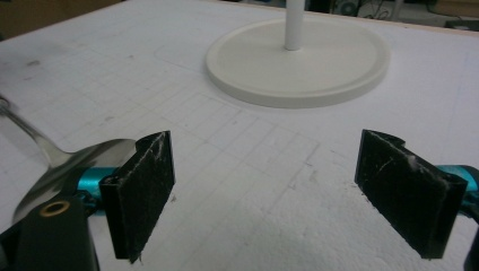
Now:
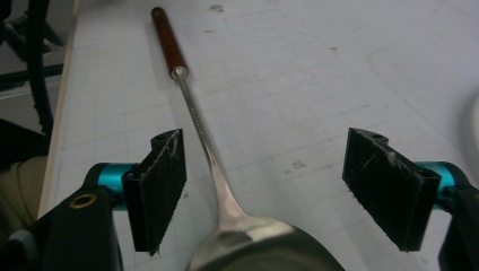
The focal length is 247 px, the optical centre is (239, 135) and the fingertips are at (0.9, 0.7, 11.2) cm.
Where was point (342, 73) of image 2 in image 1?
[137, 66]
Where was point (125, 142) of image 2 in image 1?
out of view
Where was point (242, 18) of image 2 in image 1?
[58, 62]
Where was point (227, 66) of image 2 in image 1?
[48, 91]
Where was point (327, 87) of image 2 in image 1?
[127, 76]
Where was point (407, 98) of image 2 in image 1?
[178, 63]
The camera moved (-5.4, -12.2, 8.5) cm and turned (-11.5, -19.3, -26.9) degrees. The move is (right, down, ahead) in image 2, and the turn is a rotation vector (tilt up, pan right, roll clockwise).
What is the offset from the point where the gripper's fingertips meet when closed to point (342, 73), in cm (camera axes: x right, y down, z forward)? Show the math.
Same point in image 1: (137, 66)
Lens distortion: small
Corrected for the turn = (137, 66) rotated by (11.5, 19.3, 26.9) degrees = (272, -6)
Parallax in y = -6 - 73 = -79 px
Pixels from centre = -6 - 135 = -141 px
Depth = (focal length · move down - pixels from centre · move ahead) / parallax = (247 · (-12.2) - (-141) · 8.5) / (-79) = (-3013.4 - (-1198.5)) / (-79) = -1814.9 / (-79) = 23.0 cm
Right of the camera ≈ 9.7 cm
Down from the camera ≈ -5.7 cm
Offset = (right, down, depth) - fingertips = (9.7, -5.7, 23.0) - (0.9, 0.7, 11.2) = (8.8, -6.4, 11.8) cm
Between the fingers? no
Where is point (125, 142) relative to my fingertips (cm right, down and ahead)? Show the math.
Same point in image 1: out of view, so can't triangulate
Depth ≈ 18.4 cm
Right of the camera = (x - centre x) · depth / focal length = (125 - 239) · 18.4 / 247 = -8.5 cm
Down from the camera = (y - centre y) · depth / focal length = (142 - 135) · 18.4 / 247 = 0.5 cm
Offset = (right, down, depth) - fingertips = (-8.5, 0.5, 18.4) - (0.9, 0.7, 11.2) = (-9.4, -0.2, 7.2) cm
Between the fingers? no
